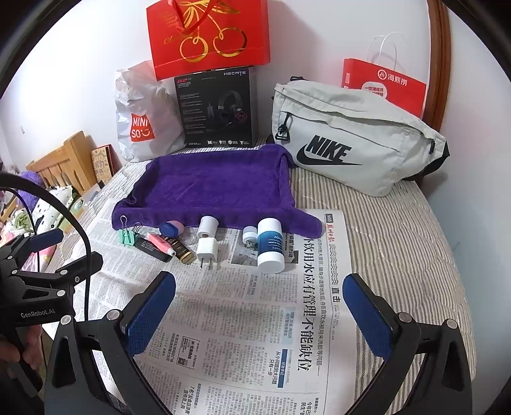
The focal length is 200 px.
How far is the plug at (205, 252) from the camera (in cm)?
28.6
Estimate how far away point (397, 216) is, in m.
0.329
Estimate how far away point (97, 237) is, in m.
0.313
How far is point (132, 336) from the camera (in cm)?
5.6
